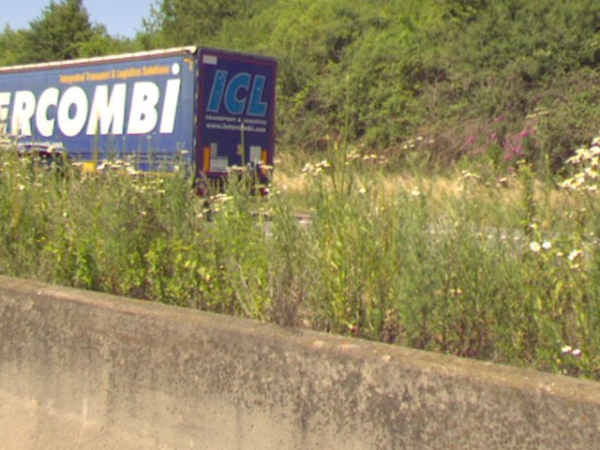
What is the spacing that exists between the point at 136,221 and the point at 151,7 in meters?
60.3

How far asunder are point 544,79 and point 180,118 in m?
12.4

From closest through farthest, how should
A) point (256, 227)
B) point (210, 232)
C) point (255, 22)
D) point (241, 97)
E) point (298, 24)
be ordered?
point (256, 227)
point (210, 232)
point (241, 97)
point (298, 24)
point (255, 22)

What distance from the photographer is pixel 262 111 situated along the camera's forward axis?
65.7ft

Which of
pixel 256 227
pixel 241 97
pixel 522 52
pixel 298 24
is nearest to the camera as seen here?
pixel 256 227

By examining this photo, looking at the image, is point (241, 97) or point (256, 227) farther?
point (241, 97)

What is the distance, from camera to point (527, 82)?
28828 mm

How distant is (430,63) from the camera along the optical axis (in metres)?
31.8

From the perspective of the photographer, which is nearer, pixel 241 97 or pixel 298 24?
pixel 241 97

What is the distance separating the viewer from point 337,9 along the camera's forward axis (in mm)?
35453

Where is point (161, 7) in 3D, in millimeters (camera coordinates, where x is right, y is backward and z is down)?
(-8445, -56996, -13013)

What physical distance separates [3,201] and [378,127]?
1033 inches

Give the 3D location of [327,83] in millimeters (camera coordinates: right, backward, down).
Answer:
(666, -21765, -3237)

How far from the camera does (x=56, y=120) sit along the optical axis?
25.6 metres

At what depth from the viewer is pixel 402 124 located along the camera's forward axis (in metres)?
31.5

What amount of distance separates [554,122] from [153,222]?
23479mm

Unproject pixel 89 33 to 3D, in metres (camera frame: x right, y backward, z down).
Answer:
(-11.84, -52.79, -10.60)

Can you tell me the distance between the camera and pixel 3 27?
5936 centimetres

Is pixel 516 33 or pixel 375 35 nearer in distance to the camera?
pixel 516 33

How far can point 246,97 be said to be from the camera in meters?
20.3

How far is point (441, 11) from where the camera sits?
37986 mm

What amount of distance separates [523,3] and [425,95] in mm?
4583

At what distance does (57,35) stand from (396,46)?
25.5 metres
